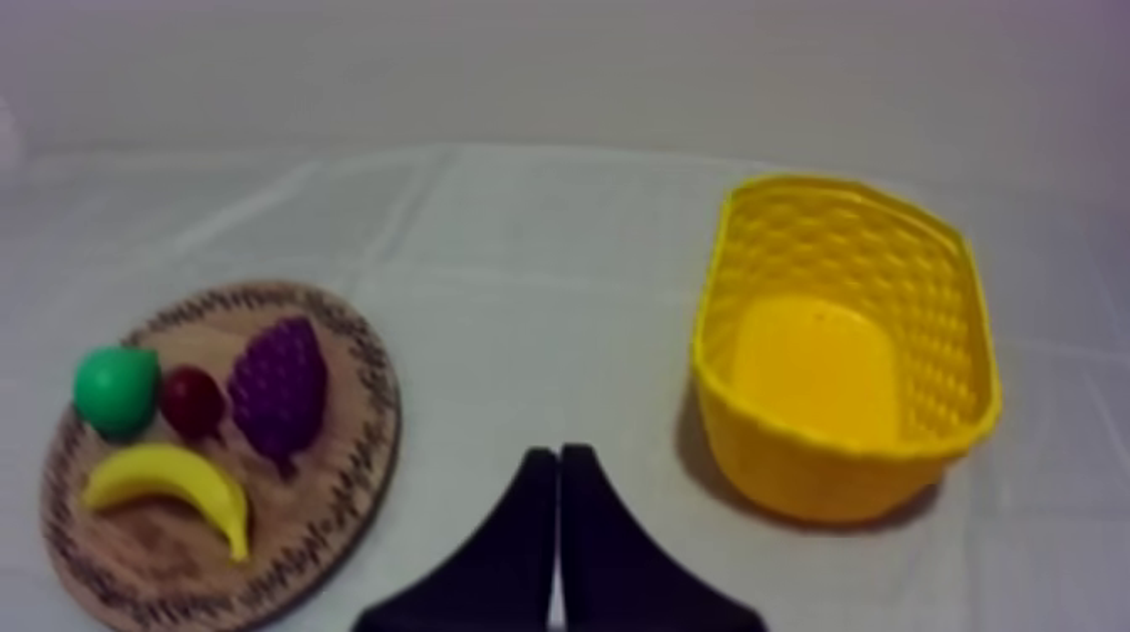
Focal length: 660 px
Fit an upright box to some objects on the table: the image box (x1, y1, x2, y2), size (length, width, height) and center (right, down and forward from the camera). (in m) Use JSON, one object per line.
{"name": "yellow plastic basket", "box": [693, 176, 1002, 523], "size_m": [0.228, 0.182, 0.107], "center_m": [0.175, 0.020, 0.394]}

